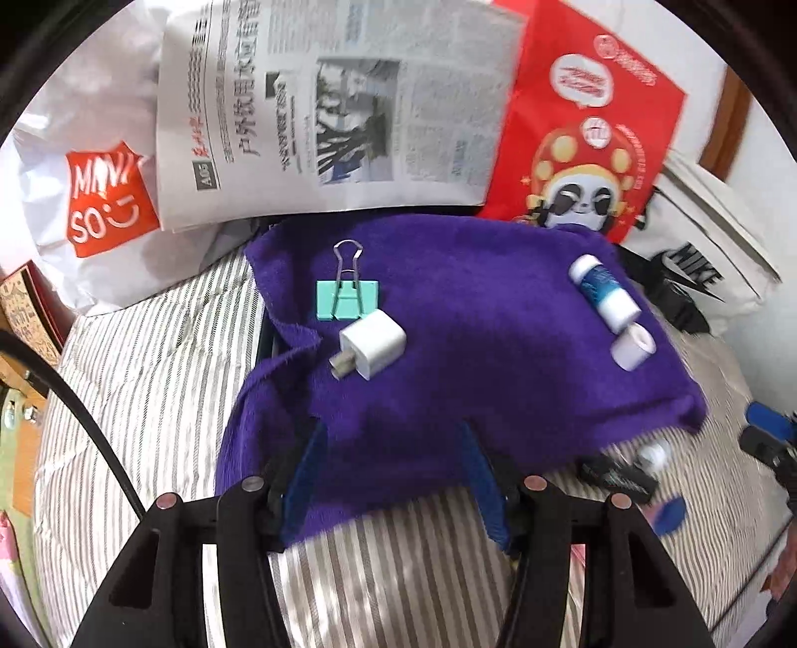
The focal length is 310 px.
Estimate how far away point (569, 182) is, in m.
0.23
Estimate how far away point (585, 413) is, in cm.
18.4
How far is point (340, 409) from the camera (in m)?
0.17
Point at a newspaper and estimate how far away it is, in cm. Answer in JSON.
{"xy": [329, 110], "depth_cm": 16.6}
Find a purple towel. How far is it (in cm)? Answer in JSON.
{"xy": [474, 349], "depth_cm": 20.7}
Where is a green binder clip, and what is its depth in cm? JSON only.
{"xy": [347, 298], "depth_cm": 20.4}
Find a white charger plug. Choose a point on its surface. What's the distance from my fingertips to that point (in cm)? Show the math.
Where the fingertips would meet: at (392, 426), depth ≈ 13.1 cm
White charger plug: at (373, 344), depth ≈ 17.1 cm
Forward = object depth - fingertip depth = 17.1 - 13.1 = 4.0 cm
Right of the fingertips ≈ -1.1 cm
Down from the fingertips ≈ -3.6 cm
Straight-line distance = √(forward² + right² + down²) = √(4.0² + (-1.1)² + (-3.6)²) = 5.5 cm
